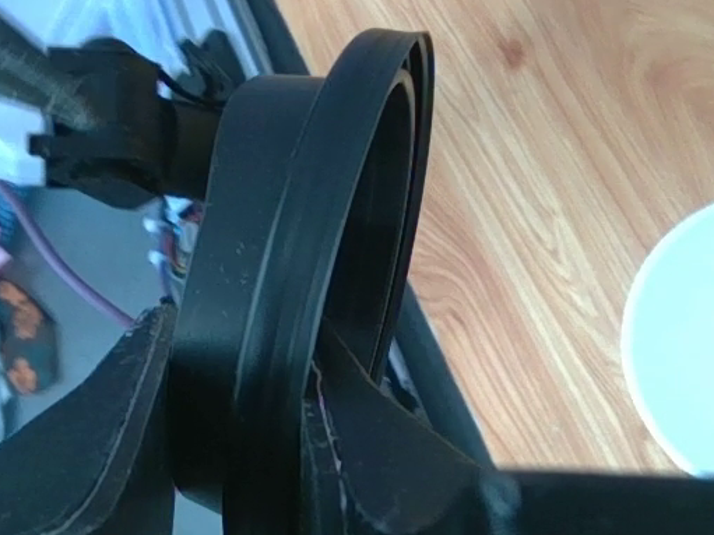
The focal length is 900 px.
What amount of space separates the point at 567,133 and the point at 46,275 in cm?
53.6

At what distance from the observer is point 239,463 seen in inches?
4.58

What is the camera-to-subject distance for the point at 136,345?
118mm

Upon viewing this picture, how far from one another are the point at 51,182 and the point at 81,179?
0.068 feet

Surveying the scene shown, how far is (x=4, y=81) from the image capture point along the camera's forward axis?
0.177 meters

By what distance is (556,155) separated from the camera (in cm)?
43.1

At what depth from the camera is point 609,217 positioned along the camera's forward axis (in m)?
0.410

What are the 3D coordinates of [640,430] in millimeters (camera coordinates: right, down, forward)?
(114, 66, 393)

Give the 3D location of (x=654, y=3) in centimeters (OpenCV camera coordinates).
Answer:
(12.6, -11.4, 40.2)

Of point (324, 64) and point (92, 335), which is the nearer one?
point (324, 64)

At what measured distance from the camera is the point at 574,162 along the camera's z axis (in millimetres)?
424

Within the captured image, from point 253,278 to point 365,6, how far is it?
442 mm

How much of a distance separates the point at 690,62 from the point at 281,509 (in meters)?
0.329

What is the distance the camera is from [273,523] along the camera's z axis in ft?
0.388

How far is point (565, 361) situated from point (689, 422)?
12.3 cm

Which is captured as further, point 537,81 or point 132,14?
point 132,14

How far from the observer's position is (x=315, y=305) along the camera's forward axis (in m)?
0.116

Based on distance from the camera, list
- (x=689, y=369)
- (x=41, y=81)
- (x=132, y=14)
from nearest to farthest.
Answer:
(x=41, y=81) < (x=689, y=369) < (x=132, y=14)

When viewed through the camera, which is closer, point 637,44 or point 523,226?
point 637,44

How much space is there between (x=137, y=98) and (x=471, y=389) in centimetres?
24.0

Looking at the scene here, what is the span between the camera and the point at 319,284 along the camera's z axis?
116 millimetres

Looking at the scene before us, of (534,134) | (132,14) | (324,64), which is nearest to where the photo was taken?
(534,134)

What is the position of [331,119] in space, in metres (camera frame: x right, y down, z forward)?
(-0.004, -0.021, 0.126)
